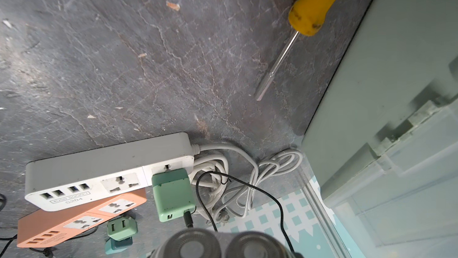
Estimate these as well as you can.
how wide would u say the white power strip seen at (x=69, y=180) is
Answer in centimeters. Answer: About 5.4 centimeters.
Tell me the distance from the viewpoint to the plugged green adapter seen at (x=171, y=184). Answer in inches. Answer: About 9.1 inches.
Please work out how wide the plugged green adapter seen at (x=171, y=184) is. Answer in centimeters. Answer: About 4.1 centimeters.
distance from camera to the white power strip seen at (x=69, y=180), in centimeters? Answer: About 19.3 centimeters.
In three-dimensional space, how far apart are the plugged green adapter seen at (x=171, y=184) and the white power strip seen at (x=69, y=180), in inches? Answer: About 3.8 inches.
